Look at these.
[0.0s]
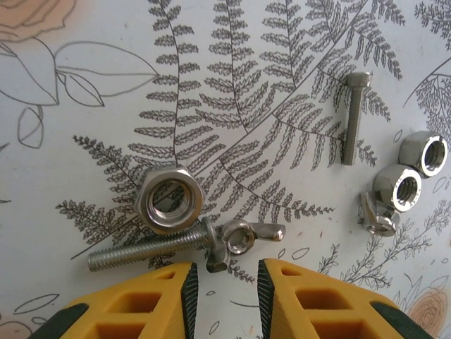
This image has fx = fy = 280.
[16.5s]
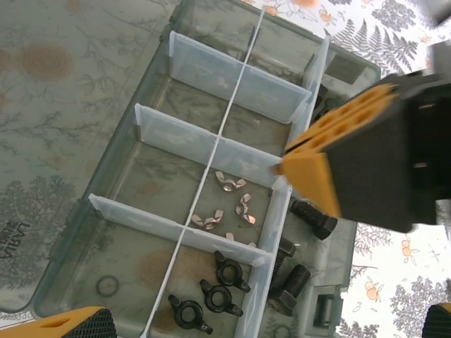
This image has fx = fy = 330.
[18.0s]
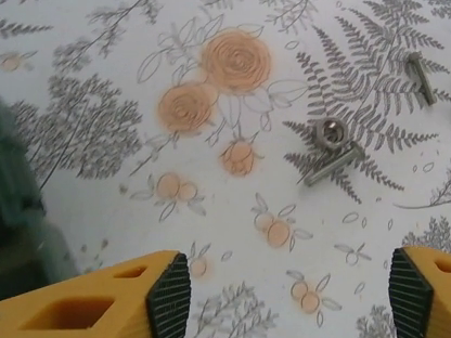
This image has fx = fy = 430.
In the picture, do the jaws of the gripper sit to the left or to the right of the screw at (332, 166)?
Left.
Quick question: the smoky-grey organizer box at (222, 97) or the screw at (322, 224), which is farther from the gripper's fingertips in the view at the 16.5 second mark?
The smoky-grey organizer box.
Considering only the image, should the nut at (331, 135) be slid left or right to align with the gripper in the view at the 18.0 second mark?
Left.
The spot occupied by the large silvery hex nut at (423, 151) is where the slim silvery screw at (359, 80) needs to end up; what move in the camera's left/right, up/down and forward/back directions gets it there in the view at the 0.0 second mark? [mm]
Right 35mm, down 25mm and forward 15mm.
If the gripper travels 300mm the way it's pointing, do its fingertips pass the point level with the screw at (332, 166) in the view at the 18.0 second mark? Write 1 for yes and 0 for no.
1
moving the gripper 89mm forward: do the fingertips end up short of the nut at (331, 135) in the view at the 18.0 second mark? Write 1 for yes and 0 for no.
1
